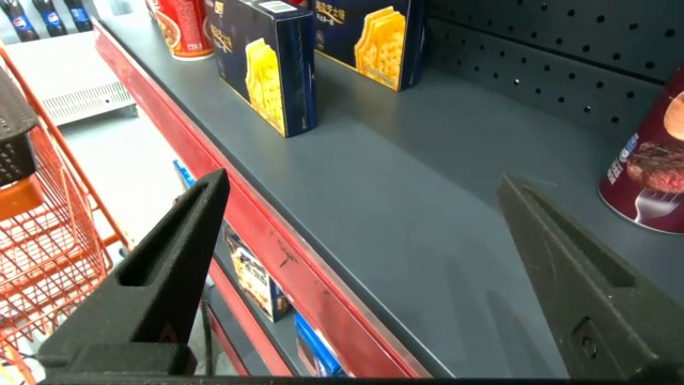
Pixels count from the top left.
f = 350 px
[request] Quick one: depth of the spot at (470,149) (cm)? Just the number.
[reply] 33.2
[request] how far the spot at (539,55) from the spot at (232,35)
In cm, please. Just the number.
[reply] 32.6
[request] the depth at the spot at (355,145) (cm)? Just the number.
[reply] 33.5
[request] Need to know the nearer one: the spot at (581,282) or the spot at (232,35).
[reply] spot at (581,282)
